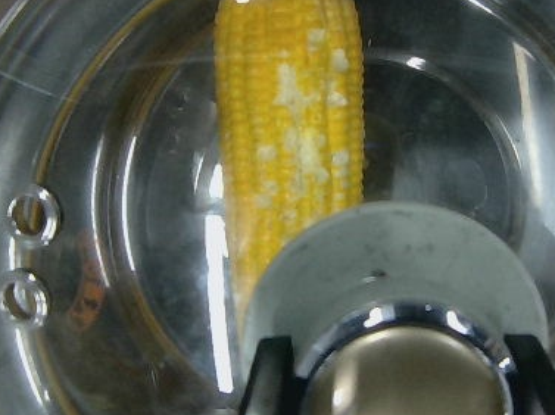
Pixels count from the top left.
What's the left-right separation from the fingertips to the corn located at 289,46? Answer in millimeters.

Left 30 millimeters.

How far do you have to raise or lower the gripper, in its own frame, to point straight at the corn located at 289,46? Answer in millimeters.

Up 76 millimeters.

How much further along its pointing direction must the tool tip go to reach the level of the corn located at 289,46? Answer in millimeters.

Roughly 65 millimeters.

